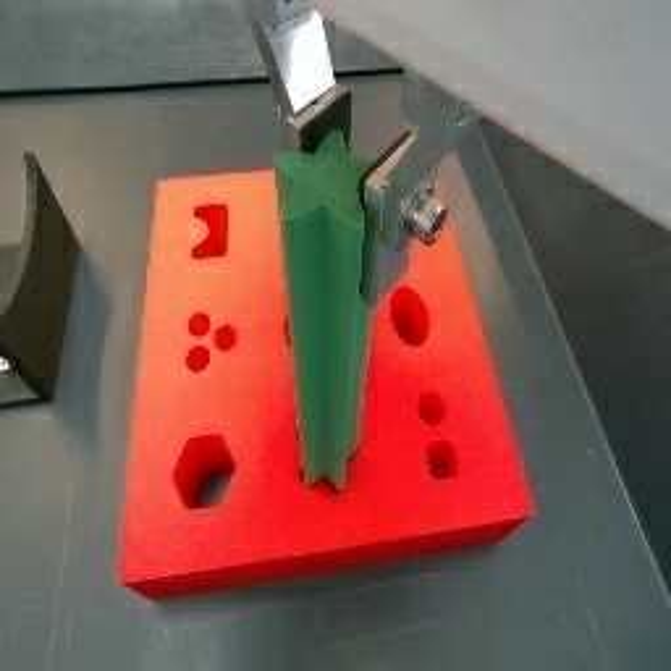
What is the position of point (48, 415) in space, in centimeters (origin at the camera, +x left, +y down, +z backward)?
(20.3, 4.4, -29.4)

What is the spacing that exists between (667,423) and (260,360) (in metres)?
0.27

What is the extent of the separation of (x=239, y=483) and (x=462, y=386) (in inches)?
5.70

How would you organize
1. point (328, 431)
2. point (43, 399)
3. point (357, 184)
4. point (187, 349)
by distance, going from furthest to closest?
point (43, 399) → point (187, 349) → point (328, 431) → point (357, 184)

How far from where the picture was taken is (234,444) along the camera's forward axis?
0.789 feet

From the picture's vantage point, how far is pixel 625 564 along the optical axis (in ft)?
0.88

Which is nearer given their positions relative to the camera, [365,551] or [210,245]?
[365,551]

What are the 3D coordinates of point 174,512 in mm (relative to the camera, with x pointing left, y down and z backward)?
(84, 73, -223)

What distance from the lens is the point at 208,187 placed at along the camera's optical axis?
12.85 inches

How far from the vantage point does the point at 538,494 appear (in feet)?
0.94

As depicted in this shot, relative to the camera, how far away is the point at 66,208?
37.8cm

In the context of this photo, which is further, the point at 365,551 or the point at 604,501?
the point at 604,501

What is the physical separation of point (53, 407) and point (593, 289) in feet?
1.36

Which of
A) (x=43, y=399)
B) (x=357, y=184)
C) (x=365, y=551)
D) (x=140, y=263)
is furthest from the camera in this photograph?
(x=140, y=263)

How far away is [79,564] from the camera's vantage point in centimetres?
25.5

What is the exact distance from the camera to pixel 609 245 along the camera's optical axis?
305mm

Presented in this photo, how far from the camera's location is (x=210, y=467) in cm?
27.0

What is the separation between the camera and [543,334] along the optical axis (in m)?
0.34

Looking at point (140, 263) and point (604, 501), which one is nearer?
point (604, 501)

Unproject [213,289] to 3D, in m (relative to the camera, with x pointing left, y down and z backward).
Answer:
(0.080, -0.024, -0.285)

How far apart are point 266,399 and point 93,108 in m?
0.35

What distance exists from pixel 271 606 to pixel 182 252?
19.1 cm

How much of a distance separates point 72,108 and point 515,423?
49.4 cm
